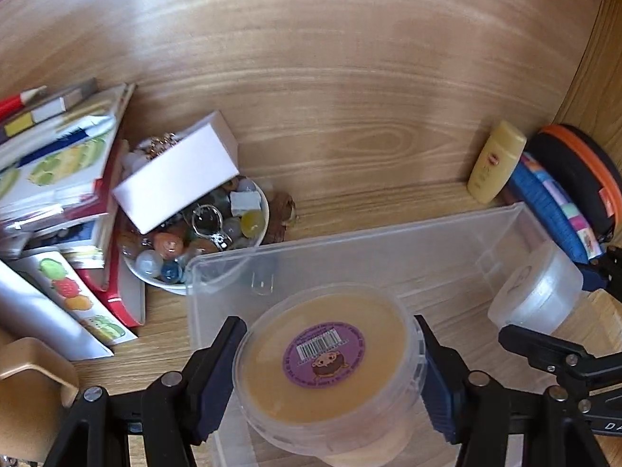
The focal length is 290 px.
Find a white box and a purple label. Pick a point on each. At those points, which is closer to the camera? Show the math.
White box: pixel (203, 161), depth ≈ 14.0 cm
Purple label: pixel (325, 354), depth ≈ 8.9 cm
Depths: 8.9 < 14.0
Answer: purple label
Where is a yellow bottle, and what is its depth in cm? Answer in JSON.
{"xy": [496, 163], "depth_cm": 27.9}
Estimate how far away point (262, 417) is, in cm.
7.4
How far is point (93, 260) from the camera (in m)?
0.115
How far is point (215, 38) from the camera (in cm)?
14.4
